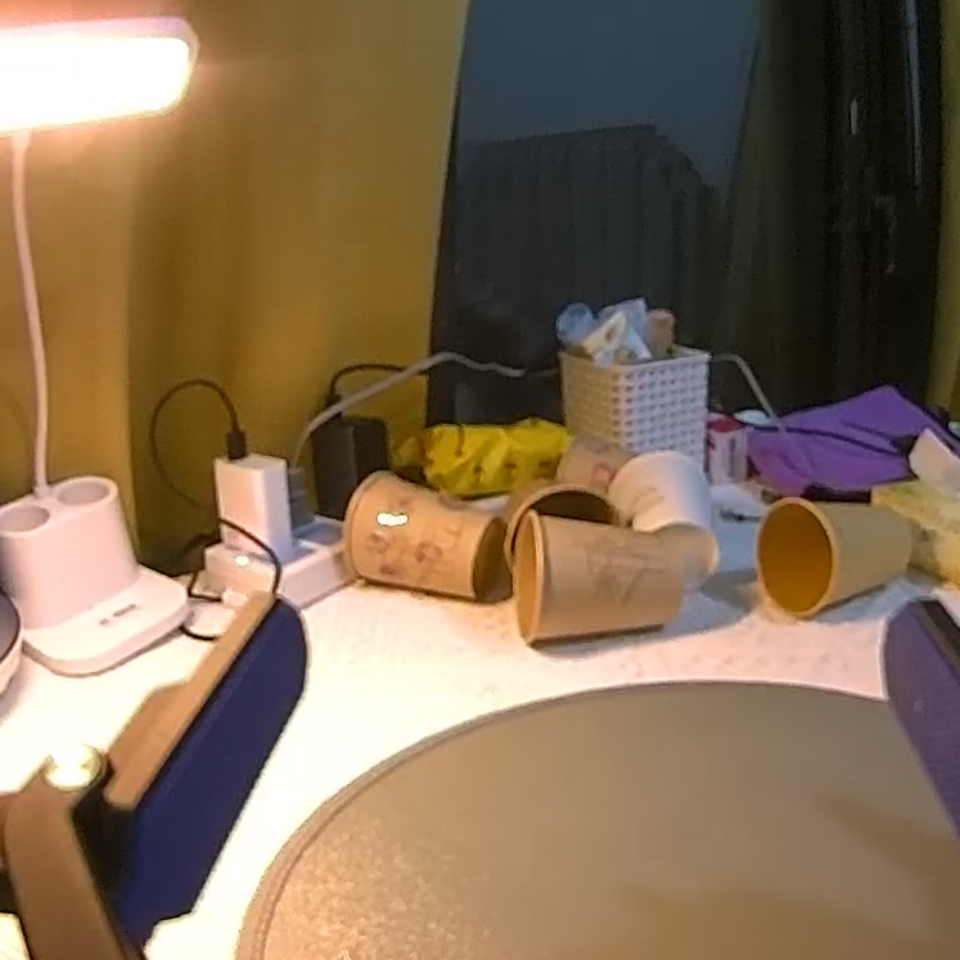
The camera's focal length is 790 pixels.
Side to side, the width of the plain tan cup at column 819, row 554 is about 5.9 centimeters.
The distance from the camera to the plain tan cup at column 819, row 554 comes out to 44.4 centimeters.
